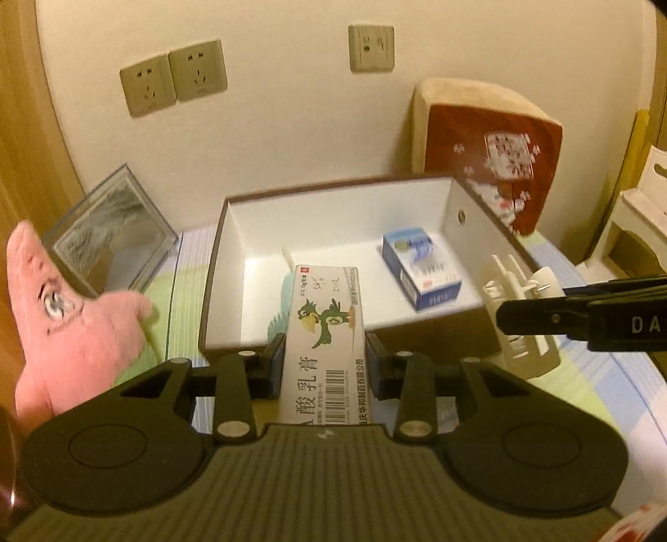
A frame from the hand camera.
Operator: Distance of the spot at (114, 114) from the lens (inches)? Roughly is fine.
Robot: Approximately 15 in.
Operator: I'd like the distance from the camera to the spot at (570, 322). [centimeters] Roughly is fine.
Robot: Estimated at 11 cm.
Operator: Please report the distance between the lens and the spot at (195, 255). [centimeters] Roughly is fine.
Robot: 51 cm, roughly.
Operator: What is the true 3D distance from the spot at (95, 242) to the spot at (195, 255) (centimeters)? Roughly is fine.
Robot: Estimated: 18 cm.
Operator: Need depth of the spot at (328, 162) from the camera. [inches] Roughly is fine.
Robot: That's 22 in.
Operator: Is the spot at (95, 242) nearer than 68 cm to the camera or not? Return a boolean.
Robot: True
